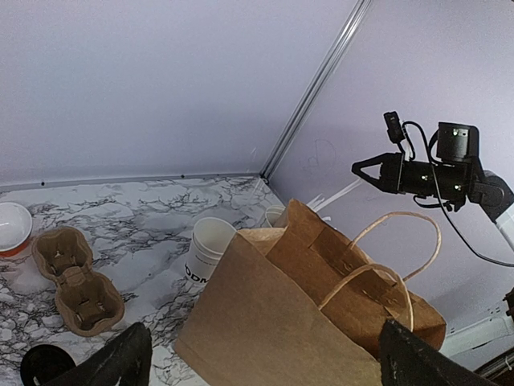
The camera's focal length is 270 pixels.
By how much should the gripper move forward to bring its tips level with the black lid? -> approximately 7.1 centimeters
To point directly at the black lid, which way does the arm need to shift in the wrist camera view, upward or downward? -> down
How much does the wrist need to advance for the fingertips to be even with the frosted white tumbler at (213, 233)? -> approximately 35.8 centimeters
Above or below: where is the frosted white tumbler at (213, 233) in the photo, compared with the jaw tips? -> above
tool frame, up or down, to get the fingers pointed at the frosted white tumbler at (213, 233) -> down
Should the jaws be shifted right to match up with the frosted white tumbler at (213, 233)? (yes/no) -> no
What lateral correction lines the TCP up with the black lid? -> left by 31.0 centimeters
